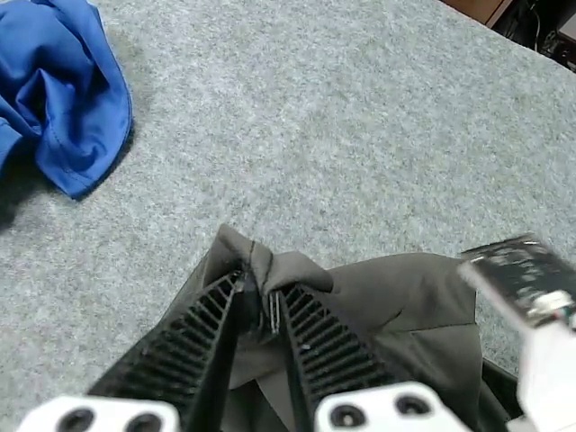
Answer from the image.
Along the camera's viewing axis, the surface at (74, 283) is 26.1 cm out.
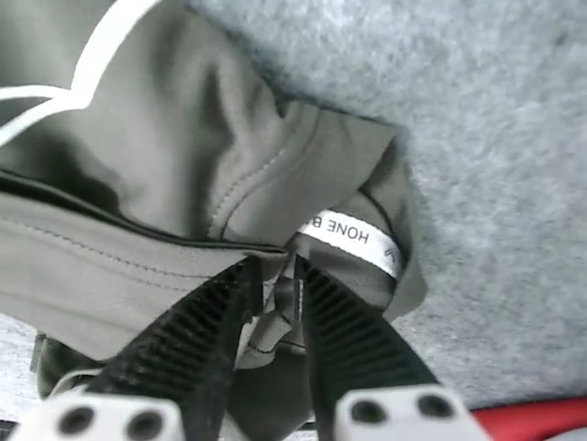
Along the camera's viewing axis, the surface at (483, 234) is 14.3 cm out.
